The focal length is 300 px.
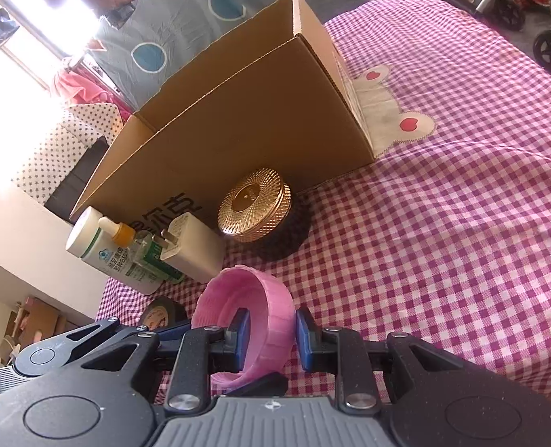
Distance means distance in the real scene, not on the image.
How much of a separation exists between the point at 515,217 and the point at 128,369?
0.607ft

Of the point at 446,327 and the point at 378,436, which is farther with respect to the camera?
the point at 446,327

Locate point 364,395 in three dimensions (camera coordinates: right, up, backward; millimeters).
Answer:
(20, -38, -57)

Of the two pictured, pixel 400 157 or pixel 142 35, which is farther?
pixel 142 35

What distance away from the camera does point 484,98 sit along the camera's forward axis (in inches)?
7.15

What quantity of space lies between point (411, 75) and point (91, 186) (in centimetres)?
37.3

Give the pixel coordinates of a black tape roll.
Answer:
(162, 314)

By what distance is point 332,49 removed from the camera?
0.855ft

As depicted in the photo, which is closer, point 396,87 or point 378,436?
point 378,436

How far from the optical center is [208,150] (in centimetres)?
21.2

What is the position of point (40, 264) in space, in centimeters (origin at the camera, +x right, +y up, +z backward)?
(-79.2, -12.4, -78.3)

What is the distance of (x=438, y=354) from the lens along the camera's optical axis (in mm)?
71

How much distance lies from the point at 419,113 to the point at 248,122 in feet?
0.452

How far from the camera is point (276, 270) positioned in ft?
0.694

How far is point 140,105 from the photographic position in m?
1.664

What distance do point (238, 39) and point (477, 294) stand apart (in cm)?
36.4

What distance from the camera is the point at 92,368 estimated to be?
0.211 ft

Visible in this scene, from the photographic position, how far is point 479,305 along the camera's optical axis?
0.394ft
